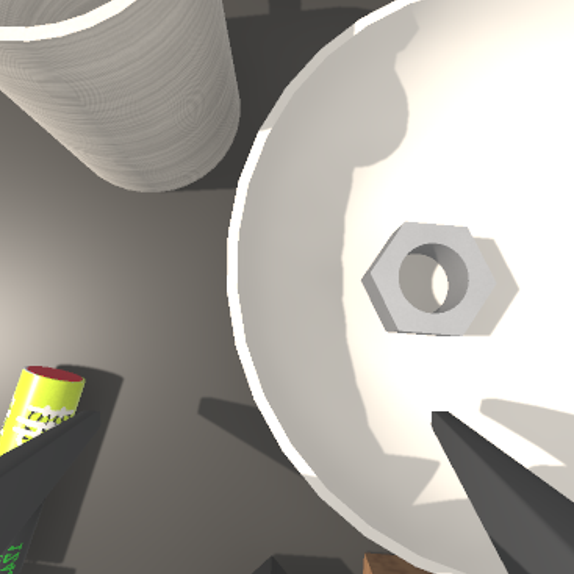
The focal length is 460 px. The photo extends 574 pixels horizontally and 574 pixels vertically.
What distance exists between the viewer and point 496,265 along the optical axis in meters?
0.181

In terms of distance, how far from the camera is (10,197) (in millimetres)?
187

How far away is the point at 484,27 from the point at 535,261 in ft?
0.290

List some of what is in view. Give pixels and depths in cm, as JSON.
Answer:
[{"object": "bowl", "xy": [570, 238], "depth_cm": 18.2}, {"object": "nut", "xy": [455, 266], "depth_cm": 16.8}]

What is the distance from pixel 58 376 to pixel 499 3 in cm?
19.7

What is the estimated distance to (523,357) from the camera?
0.177 metres

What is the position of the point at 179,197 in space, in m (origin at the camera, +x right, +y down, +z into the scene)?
(-0.043, -0.036, 0.188)

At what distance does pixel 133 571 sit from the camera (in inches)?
6.75

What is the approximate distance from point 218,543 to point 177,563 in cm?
1.7

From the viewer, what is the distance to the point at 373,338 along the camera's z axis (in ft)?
0.580

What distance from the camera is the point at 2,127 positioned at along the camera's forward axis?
0.191 m

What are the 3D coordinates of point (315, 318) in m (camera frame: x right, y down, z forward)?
(0.010, 0.012, 0.168)

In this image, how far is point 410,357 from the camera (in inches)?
6.96

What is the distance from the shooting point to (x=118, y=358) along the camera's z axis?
0.592ft
